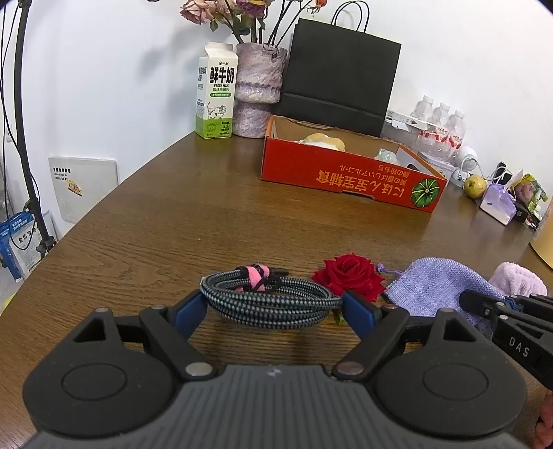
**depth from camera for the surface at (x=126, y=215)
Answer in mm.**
About 275 millimetres.

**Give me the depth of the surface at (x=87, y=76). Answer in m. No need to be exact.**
About 0.60 metres.

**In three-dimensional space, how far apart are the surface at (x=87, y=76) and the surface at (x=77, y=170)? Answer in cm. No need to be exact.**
About 38 centimetres.

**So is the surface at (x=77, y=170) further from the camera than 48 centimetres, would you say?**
Yes.

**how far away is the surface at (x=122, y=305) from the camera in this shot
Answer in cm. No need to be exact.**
About 17 centimetres.

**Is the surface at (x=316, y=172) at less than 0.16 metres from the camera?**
No.

